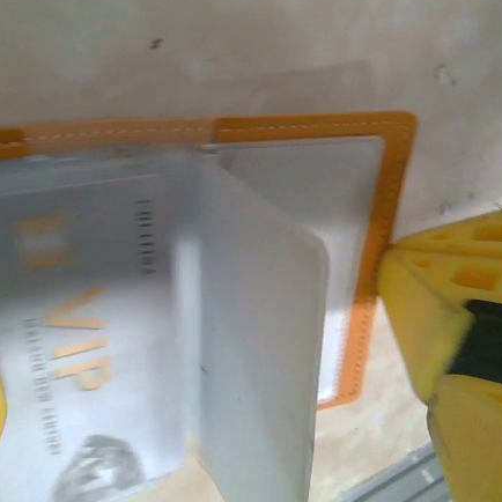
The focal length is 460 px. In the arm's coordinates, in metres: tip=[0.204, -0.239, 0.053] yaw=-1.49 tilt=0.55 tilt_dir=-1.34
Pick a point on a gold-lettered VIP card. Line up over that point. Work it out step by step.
Gold-lettered VIP card: at (82, 329)
Spot straight below the gripper: (164, 334)
Offset right in the image ≈ -0.019 m
Offset up in the image ≈ 0.008 m
Image right, in the arm's axes = (cos(yaw), sin(yaw)) = (cos(-1.49), sin(-1.49)) = (0.081, -0.997)
Image up, in the arm's axes = (-sin(yaw), cos(yaw)) = (0.997, 0.081)
Move = offset right · image right + offset up · image up = -0.019 · (0.081, -0.997) + 0.008 · (0.997, 0.081) = (0.006, 0.020) m
New position = tip + move = (0.204, -0.239) + (0.006, 0.020) = (0.210, -0.219) m
Distance to move = √(0.006² + 0.020²) = 0.021 m
Lined up before moving (within 0.02 m)? 0.021 ≥ 0.02, so no
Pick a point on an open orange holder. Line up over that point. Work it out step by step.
Open orange holder: at (395, 138)
Spot straight below the gripper: (164, 334)
Offset right in the image ≈ 0.077 m
Offset up in the image ≈ 0.042 m
Image right, in the arm's axes = (cos(yaw), sin(yaw)) = (cos(-1.49), sin(-1.49)) = (0.081, -0.997)
Image up, in the arm's axes = (-sin(yaw), cos(yaw)) = (0.997, 0.081)
Move = offset right · image right + offset up · image up = 0.077 · (0.081, -0.997) + 0.042 · (0.997, 0.081) = (0.048, -0.073) m
New position = tip + move = (0.204, -0.239) + (0.048, -0.073) = (0.252, -0.312) m
Distance to move = √(0.048² + (-0.073)²) = 0.087 m
Lined up before moving (within 0.02 m)? 0.087 ≥ 0.02, so no
